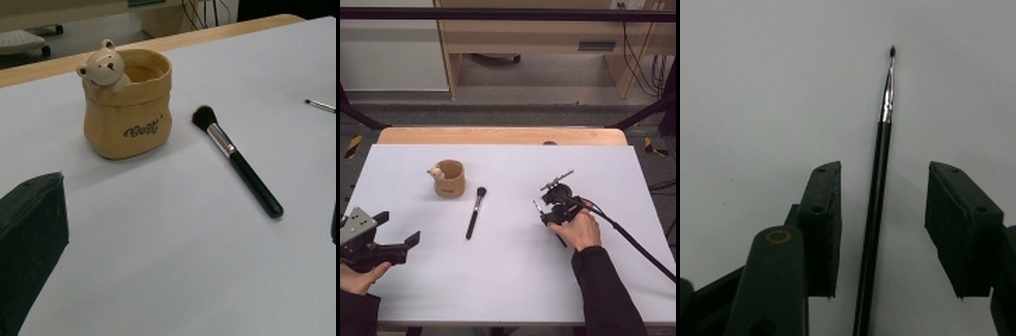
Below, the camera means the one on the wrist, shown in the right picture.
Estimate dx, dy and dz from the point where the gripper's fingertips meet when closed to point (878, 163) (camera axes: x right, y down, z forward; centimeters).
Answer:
(0.0, -0.8, 1.6)

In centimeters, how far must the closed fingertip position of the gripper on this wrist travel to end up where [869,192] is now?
1.6

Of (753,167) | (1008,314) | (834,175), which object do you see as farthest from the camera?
(753,167)

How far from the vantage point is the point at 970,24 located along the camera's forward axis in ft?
0.46

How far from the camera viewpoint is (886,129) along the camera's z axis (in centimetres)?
13.0

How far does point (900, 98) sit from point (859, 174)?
0.04 metres

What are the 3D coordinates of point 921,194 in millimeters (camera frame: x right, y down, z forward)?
(31, 11, 127)

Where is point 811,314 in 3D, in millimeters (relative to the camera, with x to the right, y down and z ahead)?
(-15, 58, 121)

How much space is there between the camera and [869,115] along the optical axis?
133 millimetres

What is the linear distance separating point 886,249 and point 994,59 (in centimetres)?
9.8

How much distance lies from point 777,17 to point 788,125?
52 mm

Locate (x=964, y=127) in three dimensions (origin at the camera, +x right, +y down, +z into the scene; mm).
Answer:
(51, -18, 131)

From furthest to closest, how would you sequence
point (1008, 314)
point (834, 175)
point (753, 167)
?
point (753, 167)
point (834, 175)
point (1008, 314)

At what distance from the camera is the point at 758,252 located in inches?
2.53

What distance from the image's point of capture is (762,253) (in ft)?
0.21

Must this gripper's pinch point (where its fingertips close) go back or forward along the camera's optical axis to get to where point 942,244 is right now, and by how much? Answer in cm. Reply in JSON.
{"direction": "back", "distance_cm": 2.7}

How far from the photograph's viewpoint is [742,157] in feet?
0.43

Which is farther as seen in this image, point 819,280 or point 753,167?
point 753,167

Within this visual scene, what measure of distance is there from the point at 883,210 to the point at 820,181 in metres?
0.05

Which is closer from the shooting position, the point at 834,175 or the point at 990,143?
the point at 834,175

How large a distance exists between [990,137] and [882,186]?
52 mm

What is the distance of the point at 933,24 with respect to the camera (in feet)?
0.46

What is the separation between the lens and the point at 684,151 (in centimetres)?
13.1

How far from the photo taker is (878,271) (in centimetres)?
12.3

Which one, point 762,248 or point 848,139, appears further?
point 848,139

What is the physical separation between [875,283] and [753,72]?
10.5 centimetres

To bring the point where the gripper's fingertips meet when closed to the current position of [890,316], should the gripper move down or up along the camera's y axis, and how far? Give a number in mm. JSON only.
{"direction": "down", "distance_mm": 53}
